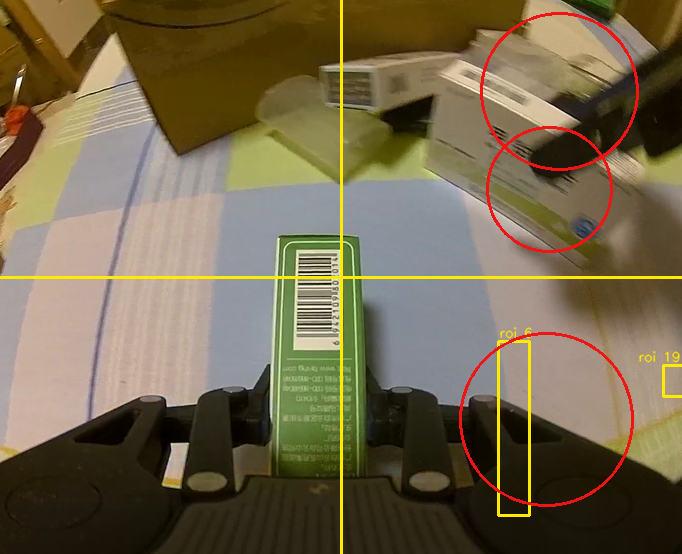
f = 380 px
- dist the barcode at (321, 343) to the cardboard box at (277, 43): 192mm.
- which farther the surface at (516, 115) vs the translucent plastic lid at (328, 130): The translucent plastic lid at (328, 130).
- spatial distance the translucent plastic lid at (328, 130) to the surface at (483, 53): 152mm.
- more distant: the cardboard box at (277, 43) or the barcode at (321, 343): The cardboard box.
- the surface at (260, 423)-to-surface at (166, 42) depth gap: 67mm.
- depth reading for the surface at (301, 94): 218mm.
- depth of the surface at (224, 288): 195mm.
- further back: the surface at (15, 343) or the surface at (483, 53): The surface at (483, 53).
